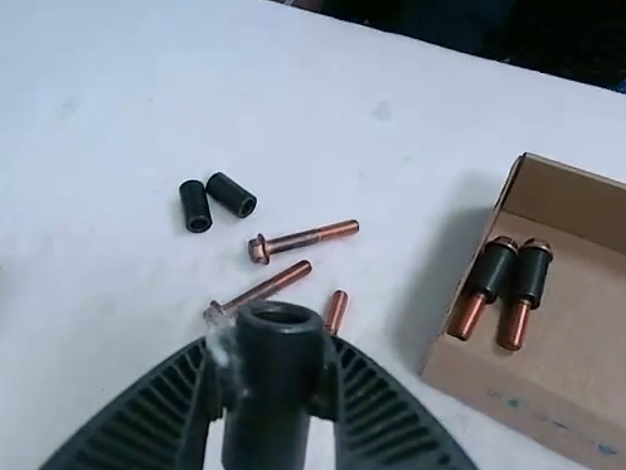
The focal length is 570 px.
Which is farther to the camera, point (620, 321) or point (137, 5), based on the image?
point (137, 5)

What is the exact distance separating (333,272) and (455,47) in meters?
0.281

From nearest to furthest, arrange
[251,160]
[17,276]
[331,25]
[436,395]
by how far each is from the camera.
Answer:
[436,395] < [17,276] < [251,160] < [331,25]

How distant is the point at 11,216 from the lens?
1.265ft

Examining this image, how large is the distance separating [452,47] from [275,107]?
0.185m

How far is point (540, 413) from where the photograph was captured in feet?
0.886

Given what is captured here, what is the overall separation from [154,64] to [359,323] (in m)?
0.299

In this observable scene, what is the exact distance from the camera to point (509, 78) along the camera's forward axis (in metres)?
0.468

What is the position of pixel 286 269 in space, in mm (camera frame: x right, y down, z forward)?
(-16, 21, 348)

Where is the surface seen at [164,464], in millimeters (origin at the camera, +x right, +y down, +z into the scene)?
(-23, 36, 87)

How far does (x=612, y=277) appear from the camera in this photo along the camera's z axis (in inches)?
13.68

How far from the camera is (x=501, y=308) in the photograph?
333mm

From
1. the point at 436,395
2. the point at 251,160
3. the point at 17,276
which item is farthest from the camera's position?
the point at 251,160

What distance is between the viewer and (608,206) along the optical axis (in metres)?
0.341

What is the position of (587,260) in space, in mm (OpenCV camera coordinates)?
(168, 16, 355)

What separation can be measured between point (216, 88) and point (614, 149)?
0.304m

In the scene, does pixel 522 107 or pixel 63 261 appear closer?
pixel 63 261

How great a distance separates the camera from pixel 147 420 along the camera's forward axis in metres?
0.097

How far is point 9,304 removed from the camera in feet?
1.122

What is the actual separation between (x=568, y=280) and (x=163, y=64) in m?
0.358

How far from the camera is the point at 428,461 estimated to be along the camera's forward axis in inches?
3.53

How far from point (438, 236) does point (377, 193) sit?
0.174 feet

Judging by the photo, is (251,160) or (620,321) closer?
(620,321)
